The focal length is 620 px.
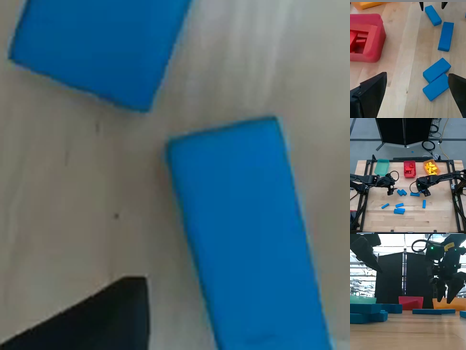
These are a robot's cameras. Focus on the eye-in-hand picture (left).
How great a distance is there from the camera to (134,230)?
14.1 centimetres

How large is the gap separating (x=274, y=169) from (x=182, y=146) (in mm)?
19

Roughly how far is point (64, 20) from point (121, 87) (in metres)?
0.016

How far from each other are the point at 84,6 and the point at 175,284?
0.208 ft

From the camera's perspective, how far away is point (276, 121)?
125 mm

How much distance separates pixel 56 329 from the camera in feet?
0.264

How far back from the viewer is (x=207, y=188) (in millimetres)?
125

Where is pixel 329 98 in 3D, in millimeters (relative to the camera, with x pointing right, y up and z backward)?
(35, 17, -136)

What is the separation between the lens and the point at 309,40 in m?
0.135

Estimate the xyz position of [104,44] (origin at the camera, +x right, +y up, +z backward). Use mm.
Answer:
(-13, 25, -122)

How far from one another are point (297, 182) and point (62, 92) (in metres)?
0.056

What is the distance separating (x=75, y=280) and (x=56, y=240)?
0.010 m

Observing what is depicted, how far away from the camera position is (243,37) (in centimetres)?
13.5

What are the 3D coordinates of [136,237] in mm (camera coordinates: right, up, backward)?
(-8, -14, -142)

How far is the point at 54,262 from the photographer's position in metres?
0.143

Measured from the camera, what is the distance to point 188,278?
142mm

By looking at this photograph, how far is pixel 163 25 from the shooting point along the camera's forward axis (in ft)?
0.399
